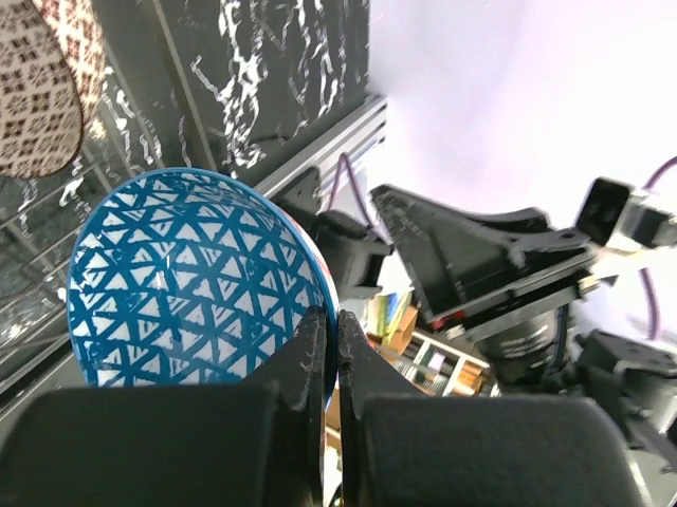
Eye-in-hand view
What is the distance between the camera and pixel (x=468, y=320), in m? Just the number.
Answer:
0.251
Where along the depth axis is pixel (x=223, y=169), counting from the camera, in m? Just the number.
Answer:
0.411
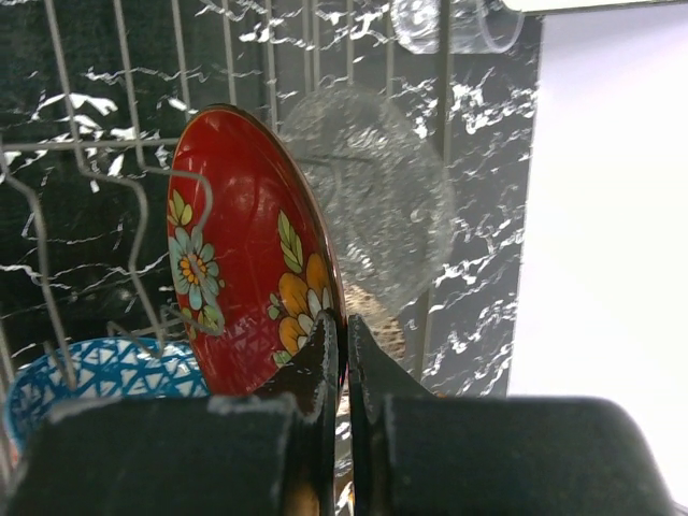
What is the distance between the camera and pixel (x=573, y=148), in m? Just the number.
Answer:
0.641
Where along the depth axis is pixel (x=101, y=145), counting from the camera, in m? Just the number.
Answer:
0.233
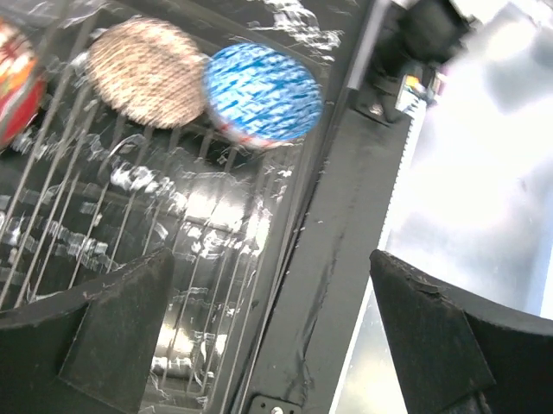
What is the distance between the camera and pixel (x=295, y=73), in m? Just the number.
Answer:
0.348
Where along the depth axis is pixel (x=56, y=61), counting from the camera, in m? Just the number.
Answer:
0.386
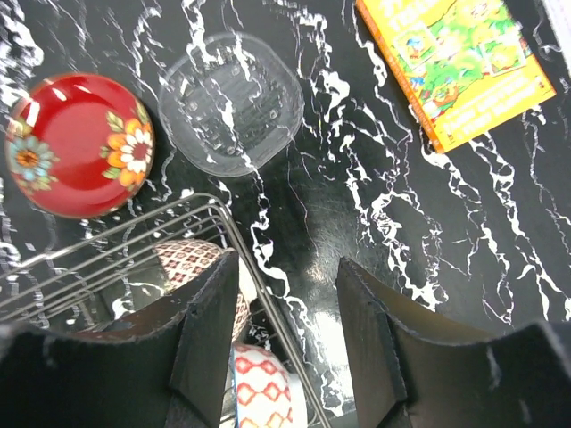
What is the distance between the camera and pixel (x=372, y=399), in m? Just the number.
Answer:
0.085
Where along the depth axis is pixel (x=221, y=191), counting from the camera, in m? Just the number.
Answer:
0.390
